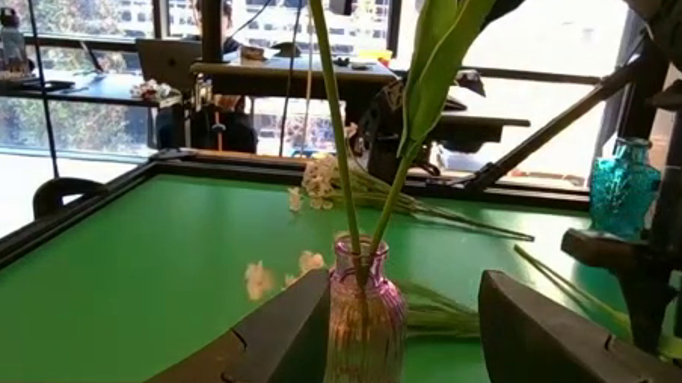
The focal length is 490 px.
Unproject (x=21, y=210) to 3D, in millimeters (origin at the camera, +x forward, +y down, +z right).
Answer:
(2590, 99, -1652)

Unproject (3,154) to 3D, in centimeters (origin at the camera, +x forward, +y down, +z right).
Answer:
(336.2, -24.6, -225.7)

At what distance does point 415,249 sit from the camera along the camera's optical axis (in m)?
0.576

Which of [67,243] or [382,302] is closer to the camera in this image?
[382,302]

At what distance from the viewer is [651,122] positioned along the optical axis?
27.00 inches

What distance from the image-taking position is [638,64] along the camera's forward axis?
66.3 centimetres

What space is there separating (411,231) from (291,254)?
0.170 m

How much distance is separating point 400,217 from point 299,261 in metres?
0.194

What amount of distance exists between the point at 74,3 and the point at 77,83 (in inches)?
52.10

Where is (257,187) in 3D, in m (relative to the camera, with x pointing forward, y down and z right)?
(0.757, -0.005, -0.127)

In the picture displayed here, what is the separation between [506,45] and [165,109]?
198.7cm

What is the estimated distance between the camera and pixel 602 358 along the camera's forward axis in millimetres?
64

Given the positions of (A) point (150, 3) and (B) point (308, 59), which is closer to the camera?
(B) point (308, 59)

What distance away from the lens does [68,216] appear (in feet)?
1.910

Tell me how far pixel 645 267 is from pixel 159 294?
40.3 cm

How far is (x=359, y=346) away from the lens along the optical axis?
23.2 cm

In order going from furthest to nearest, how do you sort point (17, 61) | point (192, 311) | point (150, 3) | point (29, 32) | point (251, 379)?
point (150, 3)
point (29, 32)
point (17, 61)
point (192, 311)
point (251, 379)

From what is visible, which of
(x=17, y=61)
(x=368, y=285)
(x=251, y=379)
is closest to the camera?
(x=251, y=379)

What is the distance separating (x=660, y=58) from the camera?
658 mm

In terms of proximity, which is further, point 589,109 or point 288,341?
point 589,109

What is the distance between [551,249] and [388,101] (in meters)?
0.308

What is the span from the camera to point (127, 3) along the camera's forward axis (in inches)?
121.56

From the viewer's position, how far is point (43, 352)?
36.3 cm
